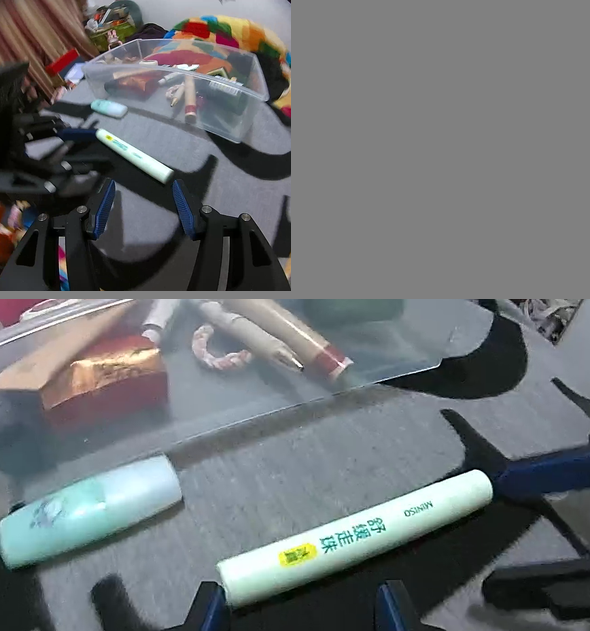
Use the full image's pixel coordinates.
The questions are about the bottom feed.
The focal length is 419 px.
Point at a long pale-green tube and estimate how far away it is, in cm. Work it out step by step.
Position in the image: (355, 538)
Edges: (349, 515), (365, 560)
Span in pixels = sqrt((365 - 349)**2 + (560 - 515)**2) = 48 px
Physical span ~ 1.5 cm
Depth = focal length * physical span / span in pixels = 419 * 1.5 / 48 = 13.1 cm
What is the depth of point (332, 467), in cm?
16.8
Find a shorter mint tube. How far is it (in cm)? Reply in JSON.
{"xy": [90, 512], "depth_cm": 13.0}
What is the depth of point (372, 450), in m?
0.176
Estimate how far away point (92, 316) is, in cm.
10.3
